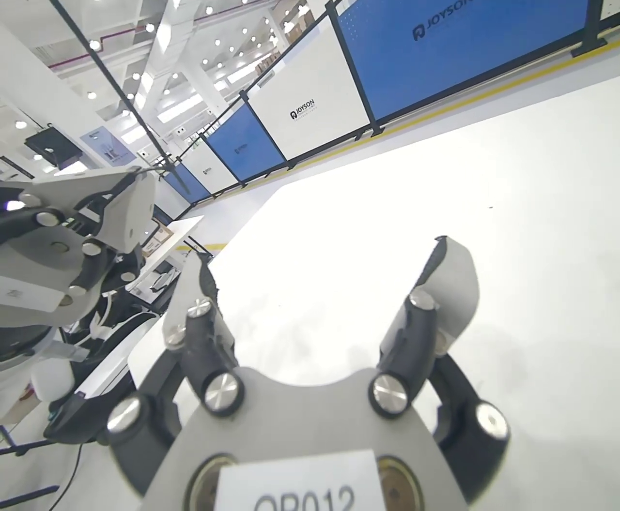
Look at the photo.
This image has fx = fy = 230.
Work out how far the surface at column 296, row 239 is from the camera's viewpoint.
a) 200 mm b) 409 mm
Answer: b
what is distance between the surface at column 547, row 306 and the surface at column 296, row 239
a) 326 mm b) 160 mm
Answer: a
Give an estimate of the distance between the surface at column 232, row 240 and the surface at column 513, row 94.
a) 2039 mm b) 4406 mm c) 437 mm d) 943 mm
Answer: a
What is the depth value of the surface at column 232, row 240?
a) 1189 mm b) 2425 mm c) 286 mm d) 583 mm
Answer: d
